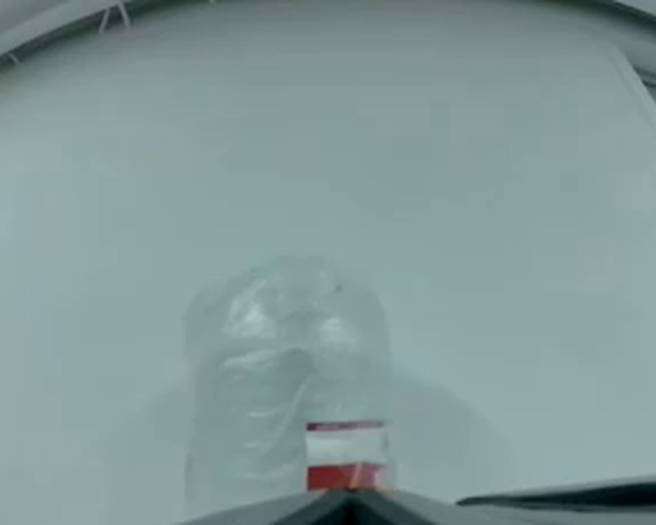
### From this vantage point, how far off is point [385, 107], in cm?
Around 91.1 centimeters.

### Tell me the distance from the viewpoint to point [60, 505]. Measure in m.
The depth is 0.518 meters.

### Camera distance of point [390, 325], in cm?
63.8 centimeters or so.

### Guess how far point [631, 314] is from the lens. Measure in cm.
Somewhere near 59.9 centimeters.

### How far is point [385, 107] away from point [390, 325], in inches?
I'd say 23.9 inches.

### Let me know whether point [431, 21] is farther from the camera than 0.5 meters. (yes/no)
yes

